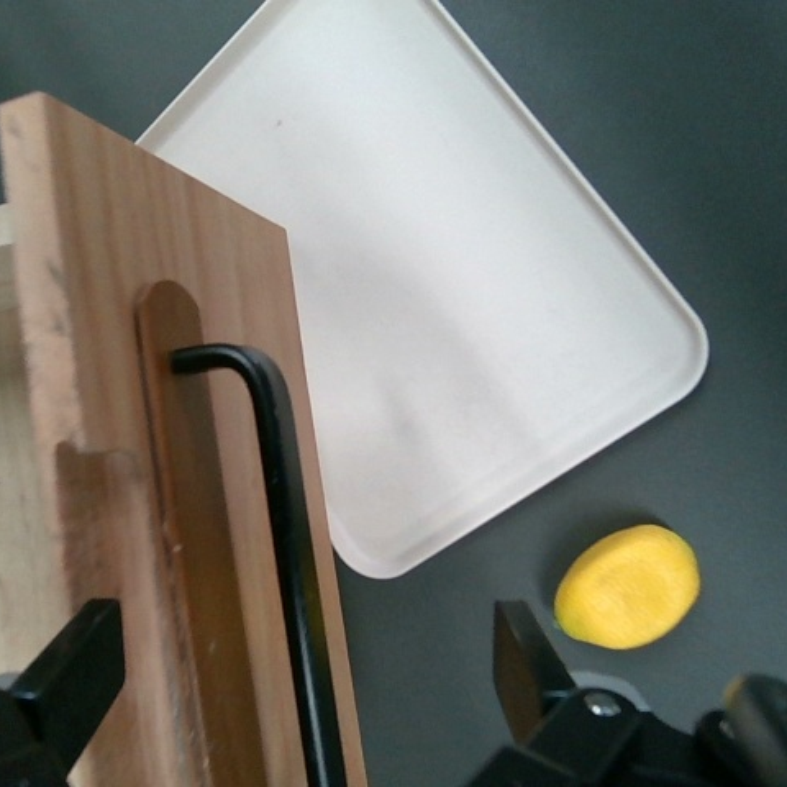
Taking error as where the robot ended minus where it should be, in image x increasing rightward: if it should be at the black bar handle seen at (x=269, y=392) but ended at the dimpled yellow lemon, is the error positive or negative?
positive
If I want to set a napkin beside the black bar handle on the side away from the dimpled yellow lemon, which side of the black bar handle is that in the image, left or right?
left
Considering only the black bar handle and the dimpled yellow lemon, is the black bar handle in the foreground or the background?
the foreground
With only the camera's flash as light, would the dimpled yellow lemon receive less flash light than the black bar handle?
yes
